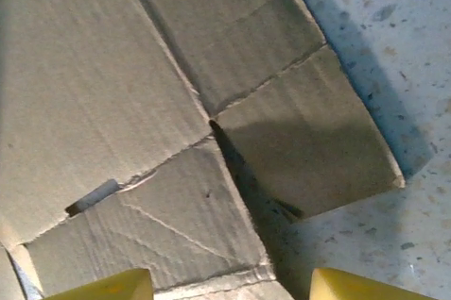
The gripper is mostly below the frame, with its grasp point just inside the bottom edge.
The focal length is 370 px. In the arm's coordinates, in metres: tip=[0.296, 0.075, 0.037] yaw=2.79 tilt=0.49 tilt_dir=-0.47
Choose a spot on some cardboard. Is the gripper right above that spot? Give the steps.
Cardboard: at (141, 32)
Going straight down, the gripper lands at: (272, 228)
Gap right in the picture: about -0.043 m
Gap up in the picture: about 0.058 m
Picture right, in the arm's axes = (cos(yaw), sin(yaw)) = (cos(2.79), sin(2.79)) = (-0.939, 0.344)
Picture up, in the arm's axes = (-sin(yaw), cos(yaw)) = (-0.344, -0.939)
Move = gap right * picture right + gap up * picture up = -0.043 * (-0.939, 0.344) + 0.058 * (-0.344, -0.939) = (0.020, -0.069) m
Target = tip + move = (0.296, 0.075) + (0.020, -0.069) = (0.316, 0.006) m
Distance to move = sqrt(0.020^2 + (-0.069)^2) = 0.072 m
Lined up (within 0.02 m)? 0.072 >= 0.02, so no
